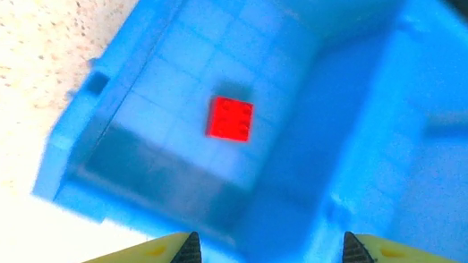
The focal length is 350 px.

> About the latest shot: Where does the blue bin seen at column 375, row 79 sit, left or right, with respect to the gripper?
Should be right.
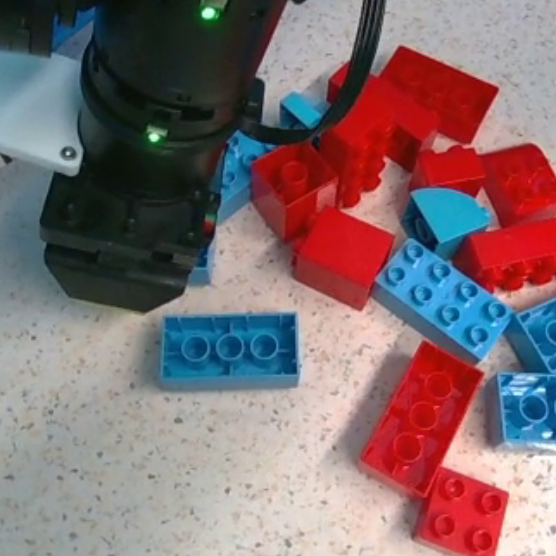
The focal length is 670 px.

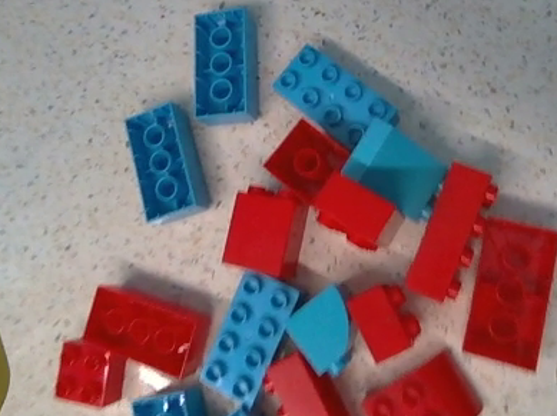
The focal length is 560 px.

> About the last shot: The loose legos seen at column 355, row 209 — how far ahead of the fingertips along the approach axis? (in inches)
That'd be 5.3 in.
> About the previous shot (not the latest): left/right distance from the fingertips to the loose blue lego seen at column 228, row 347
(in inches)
It comes to 1.1 in left.
